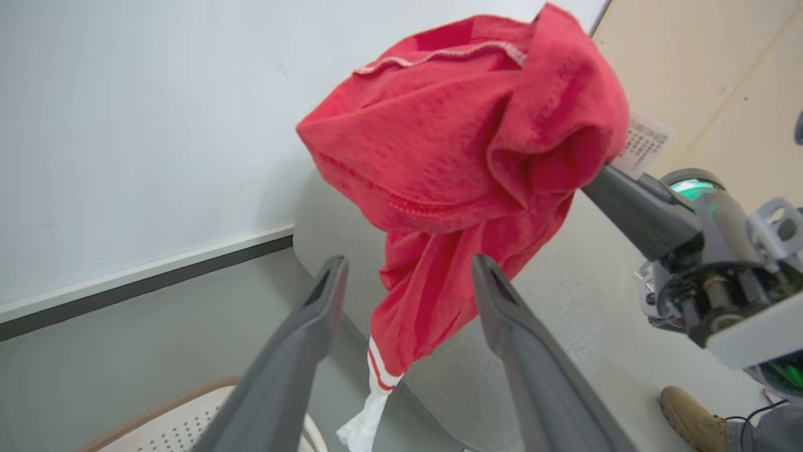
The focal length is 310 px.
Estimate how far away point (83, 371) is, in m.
0.462
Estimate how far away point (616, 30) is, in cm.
112.4
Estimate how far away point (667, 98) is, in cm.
106.7
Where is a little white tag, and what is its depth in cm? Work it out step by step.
Location: (650, 135)
Edges: (629, 176), (653, 121)
Span in the image = √((653 - 629)² + (176 - 121)²) = 60 px
True span ≈ 2.6 cm
Depth = focal length × true span / span in the image = 310 × 2.6 / 60 = 13.4 cm
